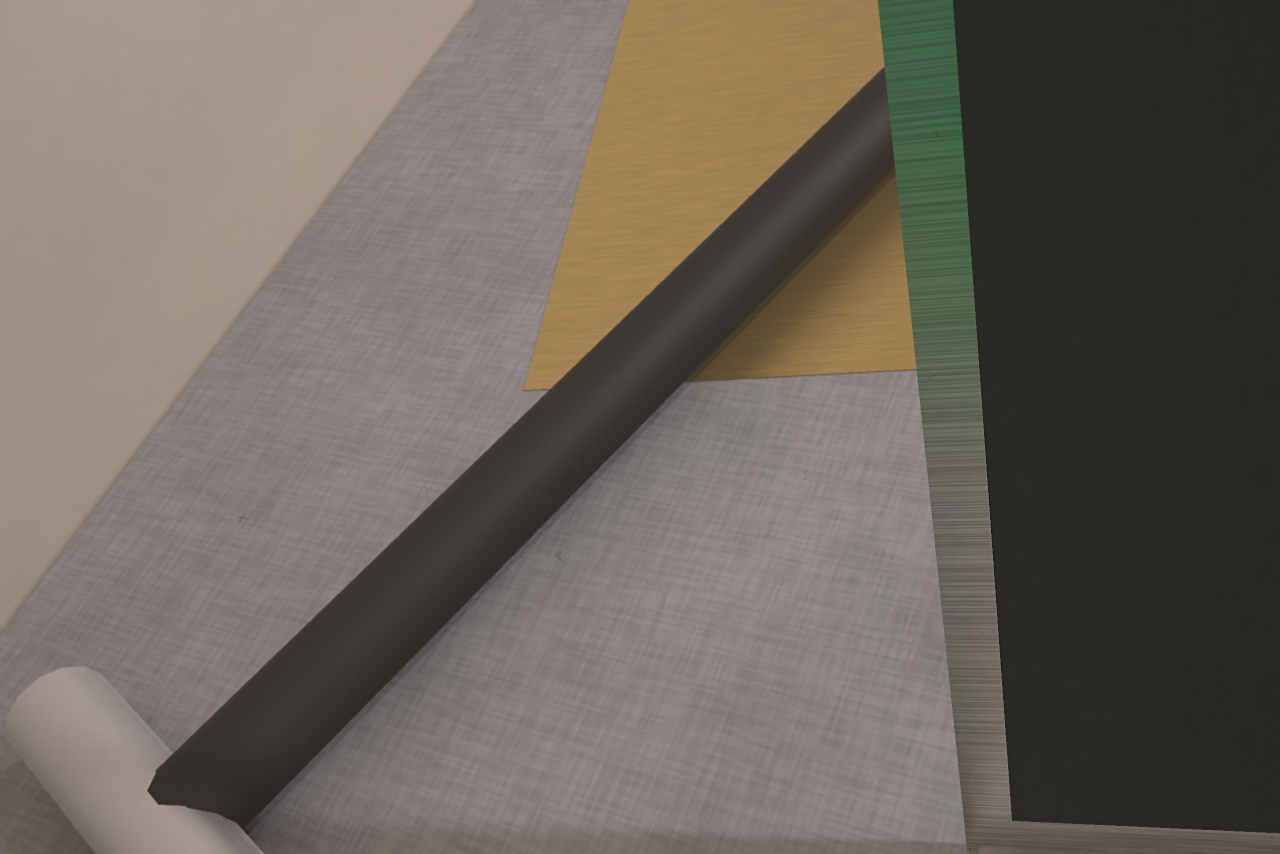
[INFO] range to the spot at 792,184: 14.7 in
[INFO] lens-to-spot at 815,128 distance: 16.8 in
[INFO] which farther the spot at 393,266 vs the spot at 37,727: The spot at 393,266
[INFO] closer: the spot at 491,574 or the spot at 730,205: The spot at 491,574
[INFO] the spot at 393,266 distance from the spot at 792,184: 5.7 in
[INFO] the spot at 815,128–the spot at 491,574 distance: 7.5 in
